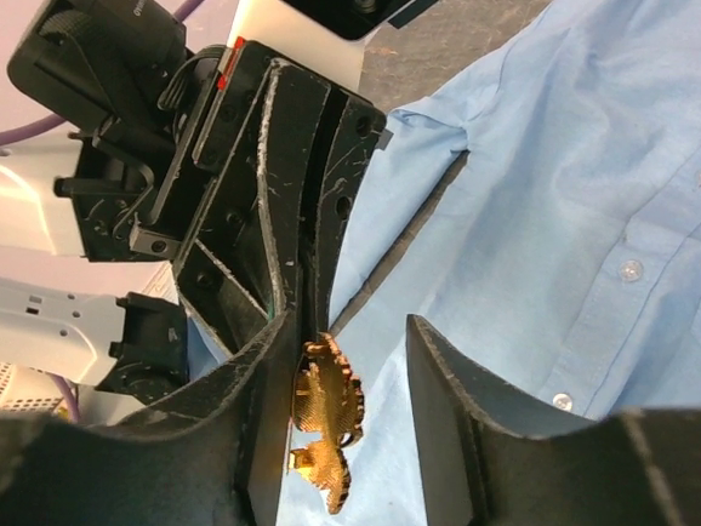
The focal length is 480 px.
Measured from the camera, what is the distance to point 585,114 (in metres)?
0.310

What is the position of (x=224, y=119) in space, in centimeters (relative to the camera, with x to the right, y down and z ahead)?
(-4.6, -5.3, 17.4)

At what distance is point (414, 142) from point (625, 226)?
0.220 m

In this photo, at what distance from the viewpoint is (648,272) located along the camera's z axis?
0.840ft

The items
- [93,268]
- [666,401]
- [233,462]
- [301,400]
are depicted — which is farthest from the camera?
[93,268]

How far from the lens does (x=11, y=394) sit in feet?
2.396

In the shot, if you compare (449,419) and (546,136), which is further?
(546,136)

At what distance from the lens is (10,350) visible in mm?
358

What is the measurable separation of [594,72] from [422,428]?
11.69 inches

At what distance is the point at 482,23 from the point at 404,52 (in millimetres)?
101

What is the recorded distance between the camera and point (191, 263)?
188 millimetres

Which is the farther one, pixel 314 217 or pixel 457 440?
pixel 314 217

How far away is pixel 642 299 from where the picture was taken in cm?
25.4

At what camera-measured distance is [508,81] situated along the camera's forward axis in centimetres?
37.8

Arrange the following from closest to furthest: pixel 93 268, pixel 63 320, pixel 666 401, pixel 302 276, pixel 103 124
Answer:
pixel 302 276 → pixel 103 124 → pixel 666 401 → pixel 63 320 → pixel 93 268

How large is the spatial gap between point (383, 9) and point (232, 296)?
12.4cm

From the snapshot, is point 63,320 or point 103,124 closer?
point 103,124

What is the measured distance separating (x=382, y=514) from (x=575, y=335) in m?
0.183

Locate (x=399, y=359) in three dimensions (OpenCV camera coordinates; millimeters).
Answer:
(37, 72, 355)

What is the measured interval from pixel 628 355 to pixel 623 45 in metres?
0.211

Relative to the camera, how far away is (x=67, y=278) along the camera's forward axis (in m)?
0.690

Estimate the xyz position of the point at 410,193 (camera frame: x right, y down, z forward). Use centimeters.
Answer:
(5.5, -6.4, 43.4)

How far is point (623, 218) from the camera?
283 millimetres
